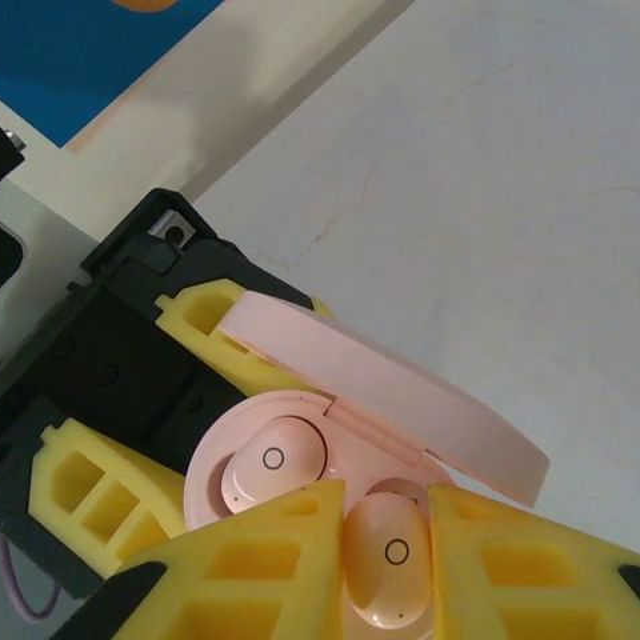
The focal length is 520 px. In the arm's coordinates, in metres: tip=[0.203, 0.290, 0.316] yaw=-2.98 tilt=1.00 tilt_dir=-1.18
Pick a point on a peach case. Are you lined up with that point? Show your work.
Peach case: pixel (387, 414)
Going straight down, the gripper lands at: (390, 507)
Offset right in the image ≈ 0.007 m
Offset up in the image ≈ 0.011 m
Image right, in the arm's axes = (cos(yaw), sin(yaw)) = (cos(-2.98), sin(-2.98)) = (-0.987, -0.161)
Image up, in the arm's axes = (-sin(yaw), cos(yaw)) = (0.161, -0.987)
Move = offset right · image right + offset up · image up = 0.007 · (-0.987, -0.161) + 0.011 · (0.161, -0.987) = (-0.005, -0.012) m
Goal = tip + move = (0.203, 0.290) + (-0.005, -0.012) = (0.198, 0.278) m
Distance to move = √((-0.005)² + (-0.012)²) = 0.013 m
Lined up (within 0.02 m)? 0.013 < 0.02, so yes
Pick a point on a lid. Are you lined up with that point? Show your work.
Lid: pixel (378, 386)
Going straight down, the gripper lands at: (390, 507)
Offset right in the image ≈ 0.006 m, after correcting for the viewing angle (in raw pixels, the point is left of the landing spot)
Offset up in the image ≈ 0.014 m
Image right, in the arm's axes = (cos(yaw), sin(yaw)) = (cos(-2.98), sin(-2.98)) = (-0.987, -0.161)
Image up, in the arm's axes = (-sin(yaw), cos(yaw)) = (0.161, -0.987)
Move = offset right · image right + offset up · image up = 0.006 · (-0.987, -0.161) + 0.014 · (0.161, -0.987) = (-0.004, -0.015) m
Goal = tip + move = (0.203, 0.290) + (-0.004, -0.015) = (0.199, 0.275) m
Distance to move = √((-0.004)² + (-0.015)²) = 0.016 m
Lined up (within 0.02 m)? 0.016 < 0.02, so yes
